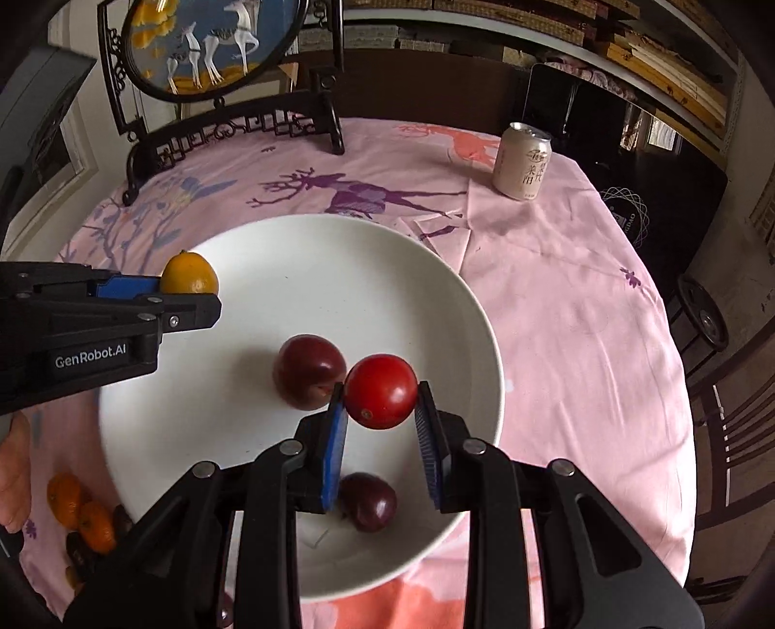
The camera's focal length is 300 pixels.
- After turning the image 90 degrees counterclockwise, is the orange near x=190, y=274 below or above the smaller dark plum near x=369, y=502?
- Below.
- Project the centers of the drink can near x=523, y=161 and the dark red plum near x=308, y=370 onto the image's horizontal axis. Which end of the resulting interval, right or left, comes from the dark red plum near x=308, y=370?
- Left.
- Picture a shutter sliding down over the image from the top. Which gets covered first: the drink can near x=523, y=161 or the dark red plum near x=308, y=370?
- The drink can.
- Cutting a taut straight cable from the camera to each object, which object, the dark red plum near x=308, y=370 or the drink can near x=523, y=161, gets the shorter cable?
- The dark red plum.
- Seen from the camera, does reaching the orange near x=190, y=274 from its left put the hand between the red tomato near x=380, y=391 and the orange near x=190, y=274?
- No.
